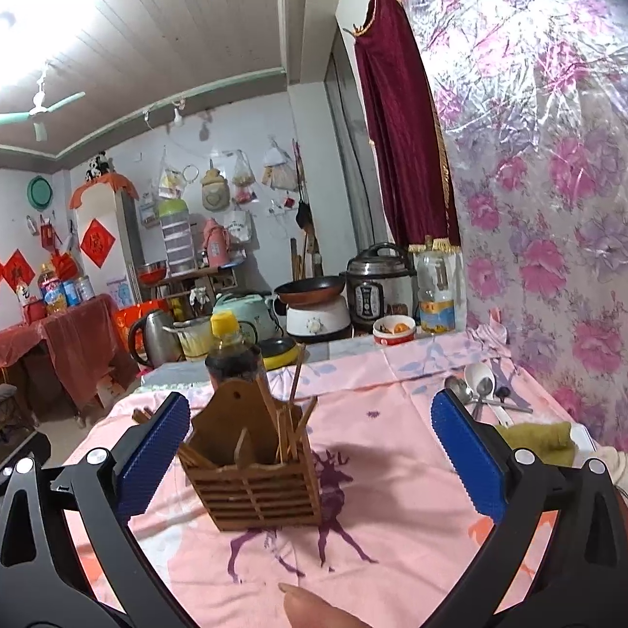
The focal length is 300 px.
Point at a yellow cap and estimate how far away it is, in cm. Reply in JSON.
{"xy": [223, 321], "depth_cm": 34.7}
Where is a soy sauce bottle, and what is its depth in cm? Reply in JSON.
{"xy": [236, 358], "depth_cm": 34.7}
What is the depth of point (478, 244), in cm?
60.5
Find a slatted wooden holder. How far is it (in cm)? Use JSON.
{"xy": [244, 426], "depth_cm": 33.5}
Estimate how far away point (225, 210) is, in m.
2.37
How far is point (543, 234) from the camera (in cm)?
38.7
